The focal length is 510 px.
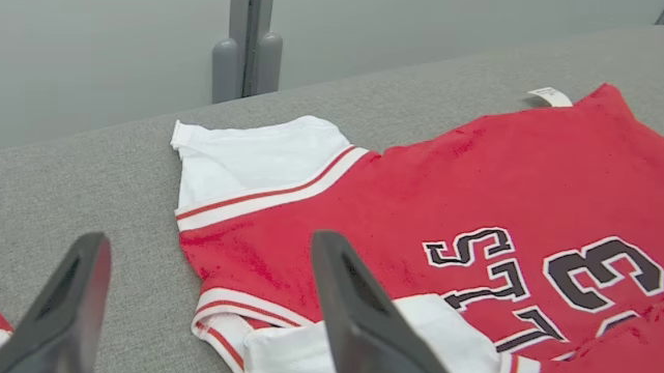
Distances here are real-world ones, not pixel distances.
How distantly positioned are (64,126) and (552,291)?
2.156 feet

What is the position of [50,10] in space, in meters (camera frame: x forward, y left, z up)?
(0.581, 0.347, 0.221)

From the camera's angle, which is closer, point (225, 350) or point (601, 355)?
point (225, 350)

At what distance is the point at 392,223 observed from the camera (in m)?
0.352

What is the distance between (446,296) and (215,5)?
0.548 metres

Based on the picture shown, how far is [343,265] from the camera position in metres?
0.096

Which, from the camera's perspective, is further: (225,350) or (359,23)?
(359,23)

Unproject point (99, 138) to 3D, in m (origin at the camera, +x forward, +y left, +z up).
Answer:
(0.391, 0.190, 0.040)

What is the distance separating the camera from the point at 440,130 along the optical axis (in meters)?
0.446

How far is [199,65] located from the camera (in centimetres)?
75.1

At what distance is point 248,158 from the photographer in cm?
37.2

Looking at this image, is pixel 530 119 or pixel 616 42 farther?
pixel 616 42

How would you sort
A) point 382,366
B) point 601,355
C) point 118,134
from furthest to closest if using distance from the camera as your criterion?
point 118,134, point 601,355, point 382,366

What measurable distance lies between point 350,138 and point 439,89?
0.411 ft

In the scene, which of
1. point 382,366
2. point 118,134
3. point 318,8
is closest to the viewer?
point 382,366

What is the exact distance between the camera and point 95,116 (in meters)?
0.716

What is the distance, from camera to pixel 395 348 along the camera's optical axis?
78 millimetres

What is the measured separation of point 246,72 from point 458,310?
1.958 ft

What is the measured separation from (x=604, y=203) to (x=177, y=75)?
0.570m

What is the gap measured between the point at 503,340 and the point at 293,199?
147mm

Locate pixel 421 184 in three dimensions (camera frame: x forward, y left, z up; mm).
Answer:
(380, -60, 0)

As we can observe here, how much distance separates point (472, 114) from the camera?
1.539 feet

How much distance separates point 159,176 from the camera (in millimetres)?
362
